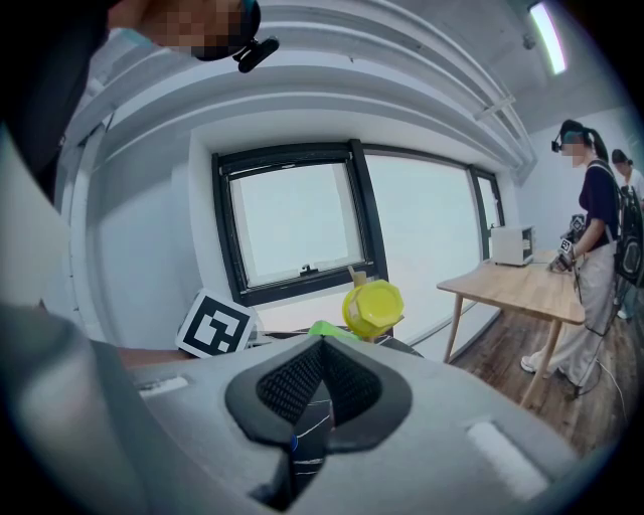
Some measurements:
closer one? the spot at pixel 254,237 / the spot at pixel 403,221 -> spot at pixel 254,237
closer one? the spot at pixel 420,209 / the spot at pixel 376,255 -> spot at pixel 376,255
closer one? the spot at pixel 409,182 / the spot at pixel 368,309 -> spot at pixel 368,309
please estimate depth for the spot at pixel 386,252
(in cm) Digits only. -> 105.5
